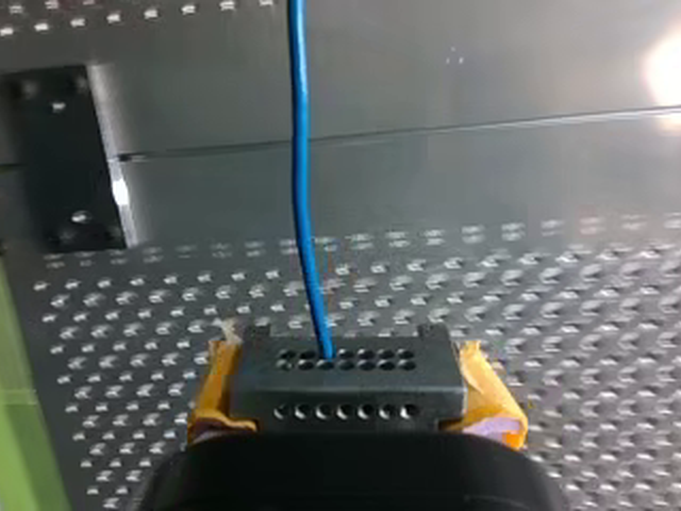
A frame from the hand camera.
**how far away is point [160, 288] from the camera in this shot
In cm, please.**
36.8

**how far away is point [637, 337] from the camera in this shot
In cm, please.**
34.7

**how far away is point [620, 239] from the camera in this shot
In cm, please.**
33.3

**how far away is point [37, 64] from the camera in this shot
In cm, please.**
33.8

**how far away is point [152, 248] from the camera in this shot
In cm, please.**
36.2

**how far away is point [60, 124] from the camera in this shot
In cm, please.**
34.3

